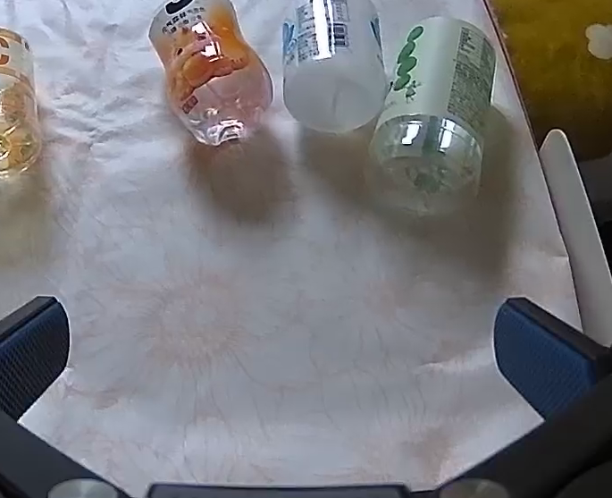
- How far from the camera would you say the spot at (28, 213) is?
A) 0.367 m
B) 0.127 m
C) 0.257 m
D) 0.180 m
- A
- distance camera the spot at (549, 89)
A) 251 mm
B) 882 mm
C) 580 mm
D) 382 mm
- C
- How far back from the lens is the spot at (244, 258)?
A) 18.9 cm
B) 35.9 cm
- B
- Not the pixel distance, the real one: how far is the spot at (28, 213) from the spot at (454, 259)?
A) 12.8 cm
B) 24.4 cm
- B
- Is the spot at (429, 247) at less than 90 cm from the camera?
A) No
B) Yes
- B
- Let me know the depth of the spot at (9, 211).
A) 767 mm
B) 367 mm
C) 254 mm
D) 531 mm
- B
